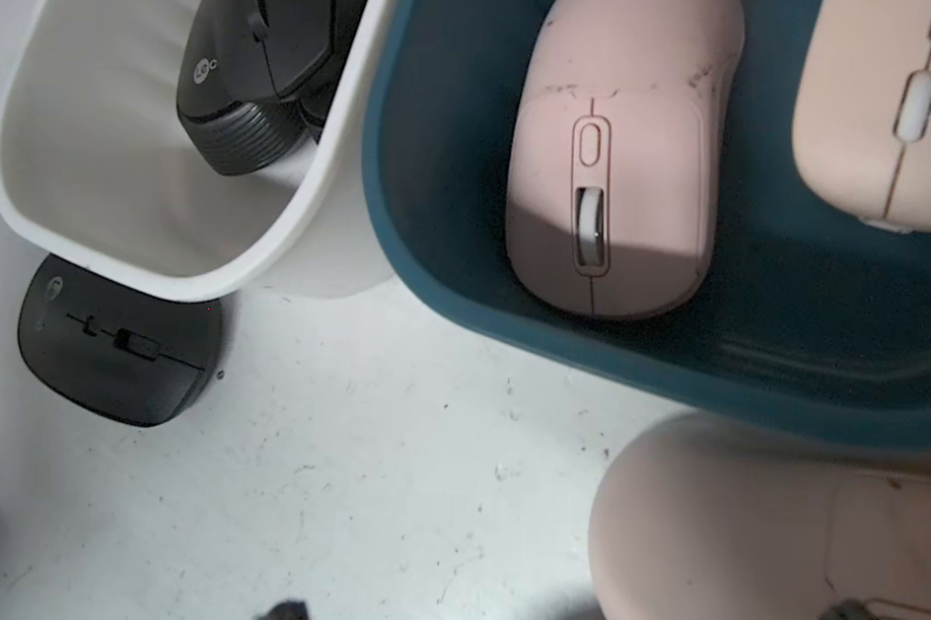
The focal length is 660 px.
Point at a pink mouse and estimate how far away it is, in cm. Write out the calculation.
Position in the image: (640, 40)
Edge pixels: (519, 114), (720, 144)
Span in the image = sqrt((720 - 519)^2 + (144 - 114)^2) = 203 px
Actual span: about 5.4 cm
Depth = focal length * actual span / span in the image = 660 * 5.4 / 203 = 17.6 cm
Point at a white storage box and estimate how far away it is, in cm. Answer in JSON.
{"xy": [107, 188], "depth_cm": 25.3}
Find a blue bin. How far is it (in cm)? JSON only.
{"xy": [850, 332], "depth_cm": 16.7}
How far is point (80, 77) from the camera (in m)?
0.251
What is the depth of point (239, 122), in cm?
23.9
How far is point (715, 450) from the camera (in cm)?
15.5
